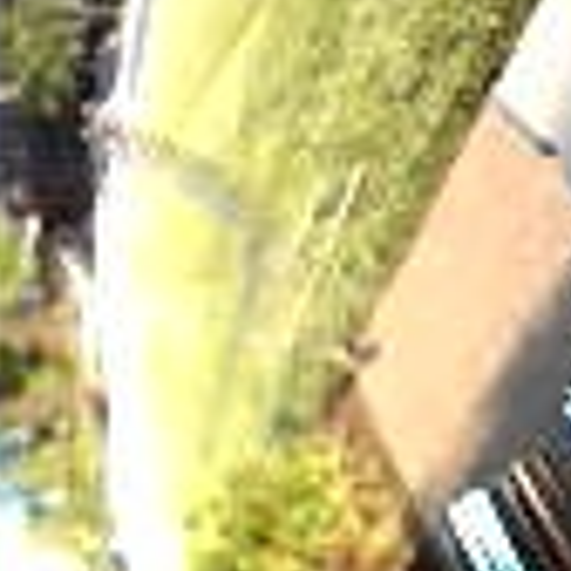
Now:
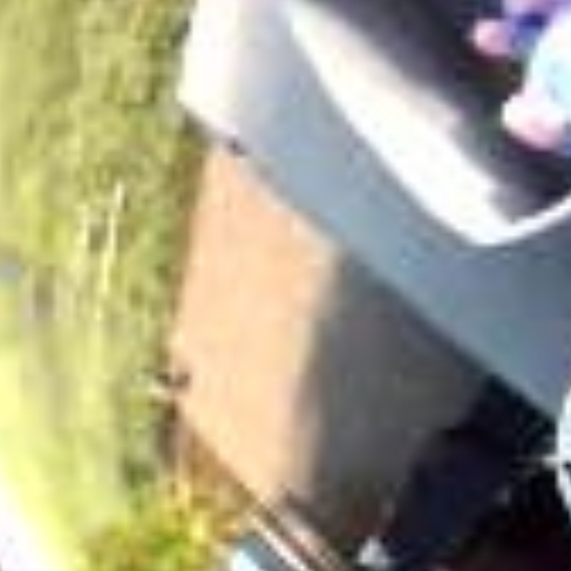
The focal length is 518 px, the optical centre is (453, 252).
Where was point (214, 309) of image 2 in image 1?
[424, 296]
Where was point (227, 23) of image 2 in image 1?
[563, 40]
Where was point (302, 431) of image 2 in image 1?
[470, 433]
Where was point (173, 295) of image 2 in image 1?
[386, 274]
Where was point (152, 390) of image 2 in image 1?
[335, 355]
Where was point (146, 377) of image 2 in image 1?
[333, 341]
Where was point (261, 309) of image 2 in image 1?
[470, 308]
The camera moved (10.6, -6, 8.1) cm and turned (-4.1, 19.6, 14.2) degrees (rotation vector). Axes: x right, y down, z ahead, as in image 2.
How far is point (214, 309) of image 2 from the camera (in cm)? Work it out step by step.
In image 1: (424, 296)
Lens distortion: too large to triangulate
Depth ≈ 163.6 cm
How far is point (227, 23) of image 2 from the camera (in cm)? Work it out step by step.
In image 1: (563, 40)
Lens distortion: too large to triangulate
Depth ≈ 52.9 cm
